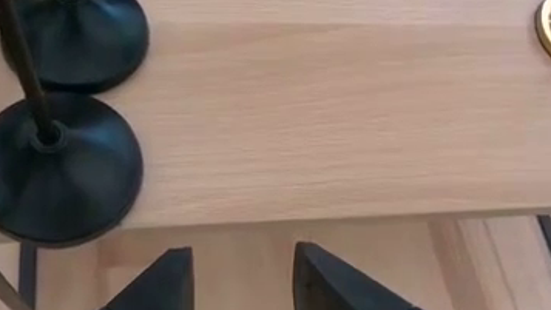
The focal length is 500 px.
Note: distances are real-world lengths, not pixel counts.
(1) Report the point-to-point distance between the spot at pixel (428, 262) and the spot at pixel (36, 37). Roughly is fine. Don't use digits.
Solution: thirty-one centimetres
(2) Please determine how far apart the spot at pixel (127, 259) and the spot at pixel (388, 258) are. Roughly is fine. Don't use digits.
Solution: nineteen centimetres
(3) Report the depth value at the spot at pixel (388, 258). Roughly is fine. Don't use digits.
Solution: thirty-eight centimetres
(4) Camera-to-spot at pixel (223, 62) range? Roughly is fine. Don't use digits.
Solution: twenty-five centimetres
(5) Depth reading at the spot at pixel (428, 262)? Roughly is fine. Don't use digits.
Solution: thirty-nine centimetres
(6) Is the spot at pixel (402, 241) or the spot at pixel (36, 37) the nearer one?
Solution: the spot at pixel (36, 37)
